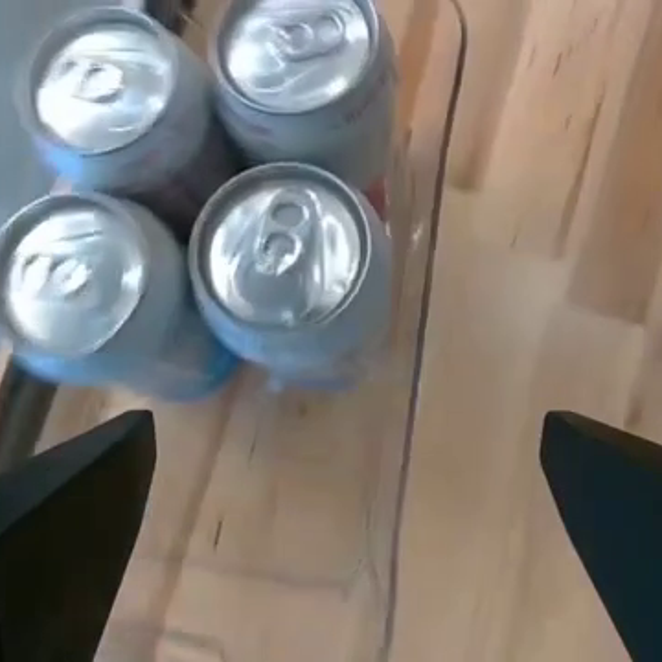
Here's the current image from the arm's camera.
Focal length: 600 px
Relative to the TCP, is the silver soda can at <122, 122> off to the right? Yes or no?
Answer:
no
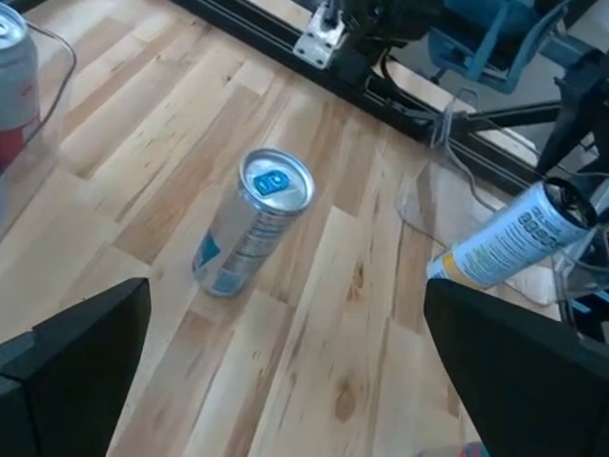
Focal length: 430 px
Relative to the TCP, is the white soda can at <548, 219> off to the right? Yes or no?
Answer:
yes
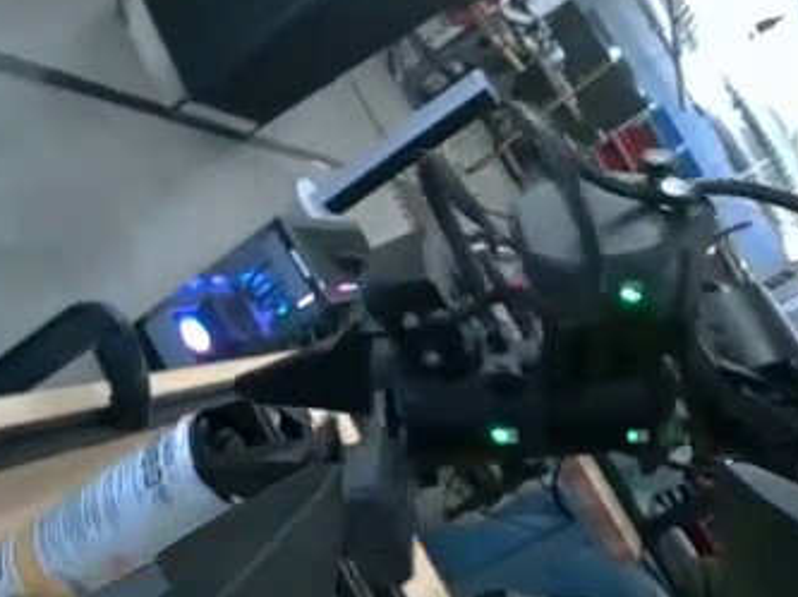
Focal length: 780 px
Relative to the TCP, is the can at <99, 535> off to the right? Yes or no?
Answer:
no
